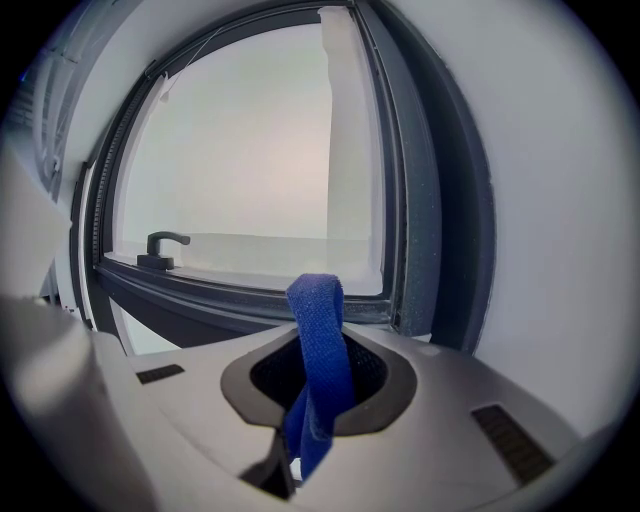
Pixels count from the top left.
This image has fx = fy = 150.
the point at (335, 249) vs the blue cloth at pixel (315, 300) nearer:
The blue cloth at pixel (315, 300).
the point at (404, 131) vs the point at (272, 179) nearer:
The point at (404, 131).
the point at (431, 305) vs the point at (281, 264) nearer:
The point at (431, 305).
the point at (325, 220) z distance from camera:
0.182 meters.
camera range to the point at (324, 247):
0.184 meters.
